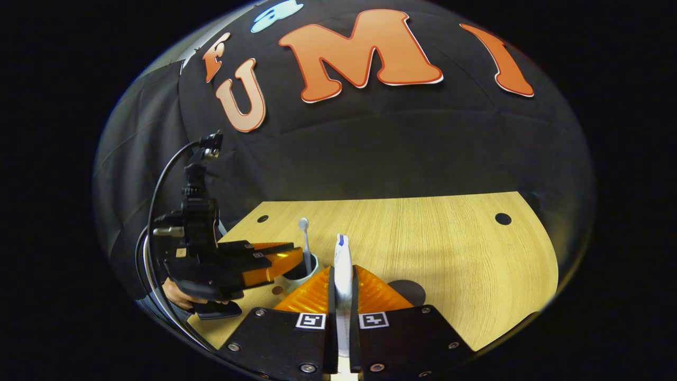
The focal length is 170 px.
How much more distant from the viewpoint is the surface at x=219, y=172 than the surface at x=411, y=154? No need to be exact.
19 centimetres
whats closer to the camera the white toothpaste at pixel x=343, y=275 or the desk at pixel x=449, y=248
the white toothpaste
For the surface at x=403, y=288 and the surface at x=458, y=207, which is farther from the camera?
the surface at x=458, y=207
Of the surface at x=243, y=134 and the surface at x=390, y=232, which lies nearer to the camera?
the surface at x=390, y=232
